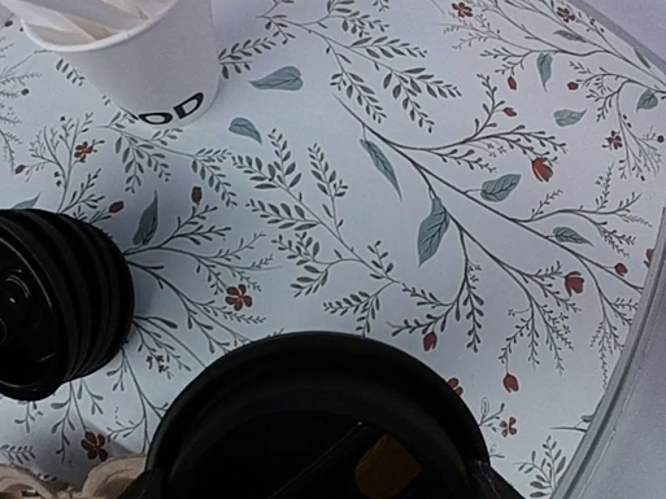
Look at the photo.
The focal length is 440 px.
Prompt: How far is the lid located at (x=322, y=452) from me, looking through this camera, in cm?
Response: The lid located at (x=322, y=452) sits about 9 cm away.

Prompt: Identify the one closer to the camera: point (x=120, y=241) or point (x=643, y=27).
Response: Should be point (x=120, y=241).

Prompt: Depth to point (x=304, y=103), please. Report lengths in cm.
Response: Roughly 26 cm from the viewpoint.

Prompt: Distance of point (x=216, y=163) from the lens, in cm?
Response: Approximately 25 cm.

